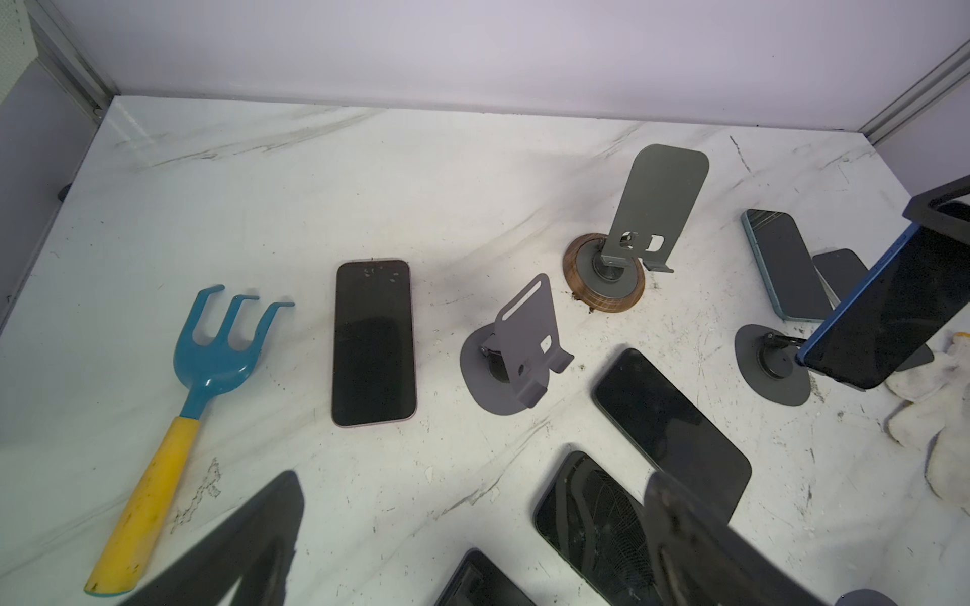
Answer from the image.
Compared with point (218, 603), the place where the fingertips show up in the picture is higher.
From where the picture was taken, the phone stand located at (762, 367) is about 362 mm away.
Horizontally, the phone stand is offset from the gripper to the right.
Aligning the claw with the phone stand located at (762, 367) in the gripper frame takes 303 mm right and 138 mm down.
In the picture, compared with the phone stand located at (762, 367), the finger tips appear lower.
